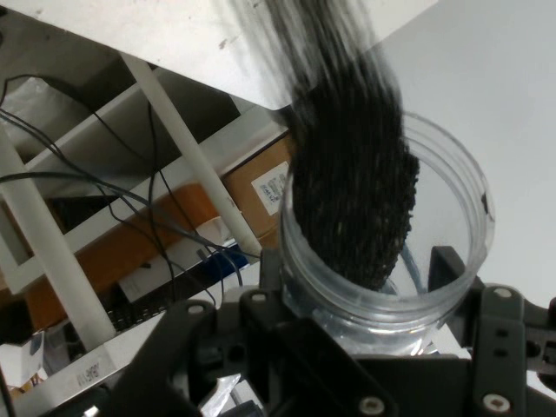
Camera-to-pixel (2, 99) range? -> 128.5 cm.
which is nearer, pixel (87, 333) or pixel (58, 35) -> Pixel (87, 333) sits closer.
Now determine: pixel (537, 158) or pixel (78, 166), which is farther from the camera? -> I'd go with pixel (78, 166).
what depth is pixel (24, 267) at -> It's about 129.4 cm away.
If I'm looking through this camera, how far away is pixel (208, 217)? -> 115.7 cm or so.
